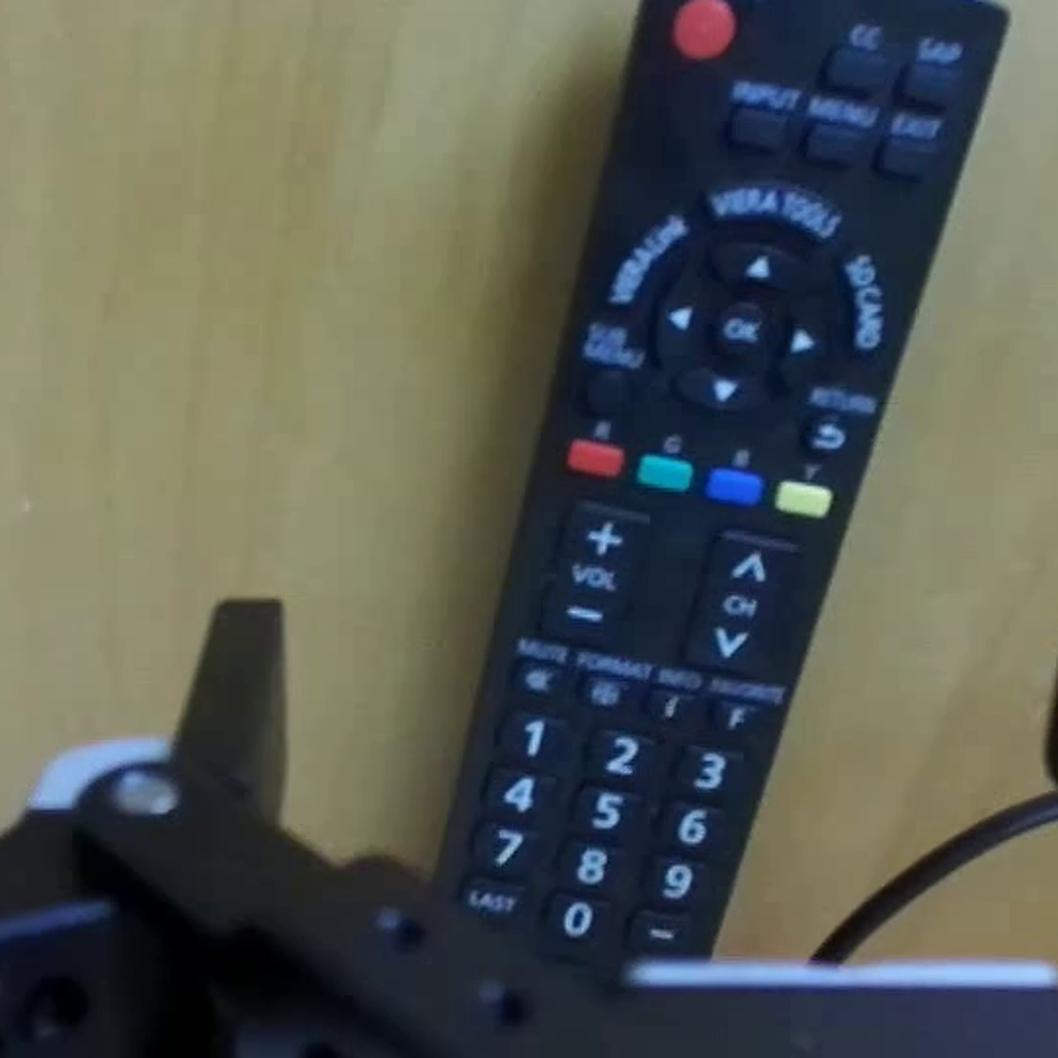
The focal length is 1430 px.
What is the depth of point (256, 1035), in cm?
9.5
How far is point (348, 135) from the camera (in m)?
0.222
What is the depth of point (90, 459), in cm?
24.3
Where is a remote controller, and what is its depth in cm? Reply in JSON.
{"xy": [697, 455], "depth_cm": 21.4}
